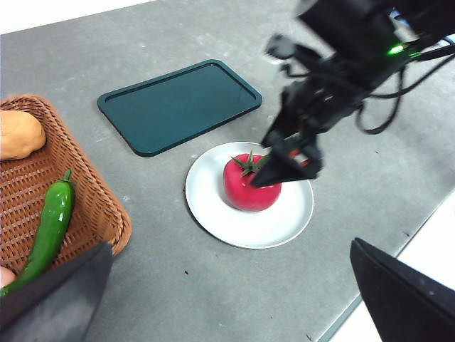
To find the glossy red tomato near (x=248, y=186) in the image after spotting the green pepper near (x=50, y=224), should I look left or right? Right.
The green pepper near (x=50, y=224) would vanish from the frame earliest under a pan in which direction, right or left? Right.
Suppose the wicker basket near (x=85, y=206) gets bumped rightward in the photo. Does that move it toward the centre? Yes.
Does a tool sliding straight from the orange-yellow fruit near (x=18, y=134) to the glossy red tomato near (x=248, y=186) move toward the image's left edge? No.
